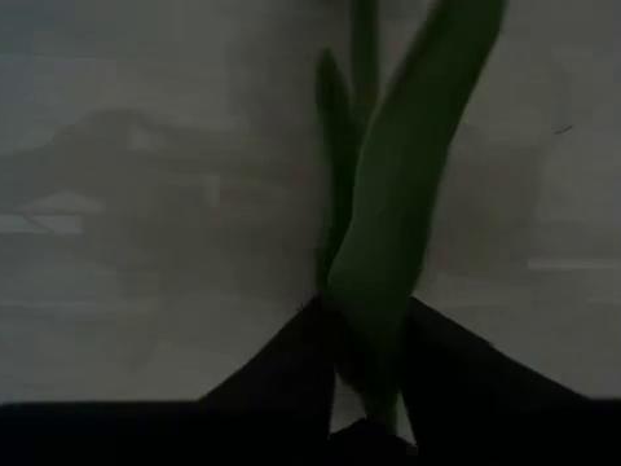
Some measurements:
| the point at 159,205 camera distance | 4.2 in |
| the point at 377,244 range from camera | 3.9 in |
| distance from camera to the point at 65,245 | 4.3 in |
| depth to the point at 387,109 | 3.9 in |
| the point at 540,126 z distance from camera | 4.0 in |
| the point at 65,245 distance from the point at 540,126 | 4.9 in |
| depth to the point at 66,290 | 4.4 in |
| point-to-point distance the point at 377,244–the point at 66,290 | 3.3 in |
